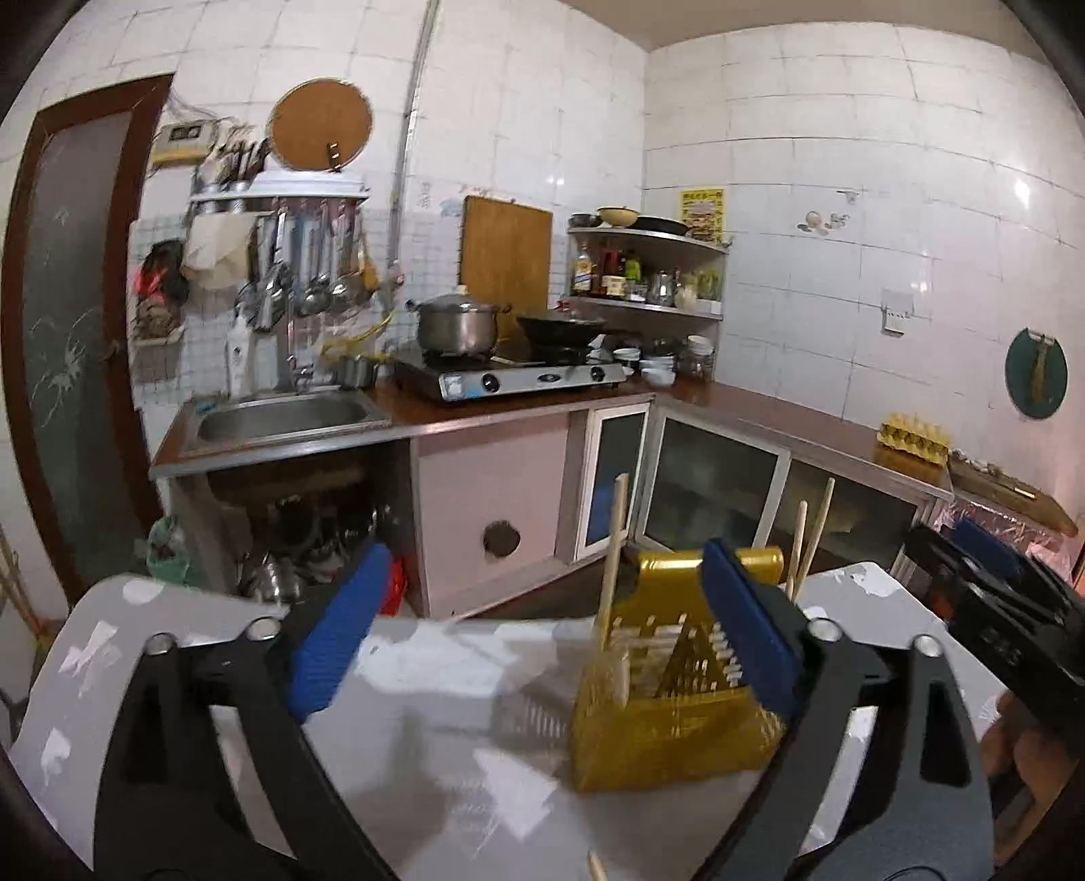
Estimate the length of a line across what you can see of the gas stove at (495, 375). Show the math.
True size ≈ 77.9 cm
Edge pixels: (393, 371), (623, 381)
Size in pixels = √((623 - 393)² + (381 - 371)²) = 230 px
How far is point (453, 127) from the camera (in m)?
1.268
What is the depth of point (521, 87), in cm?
136.8
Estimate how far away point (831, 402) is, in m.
1.461
